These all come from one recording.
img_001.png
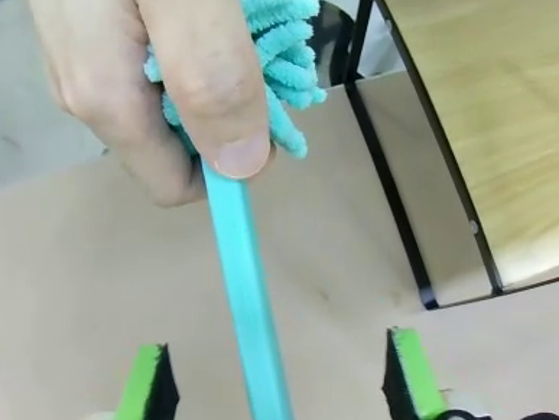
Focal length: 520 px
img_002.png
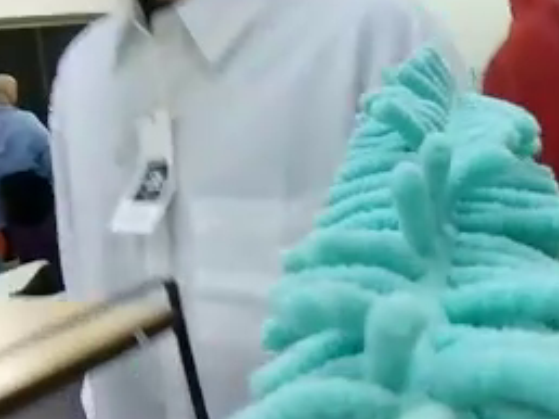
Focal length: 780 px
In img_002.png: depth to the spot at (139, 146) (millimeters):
699
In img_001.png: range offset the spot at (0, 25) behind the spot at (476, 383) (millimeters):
1164
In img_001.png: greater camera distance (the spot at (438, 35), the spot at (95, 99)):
spot at (438, 35)
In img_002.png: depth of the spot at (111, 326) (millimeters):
462
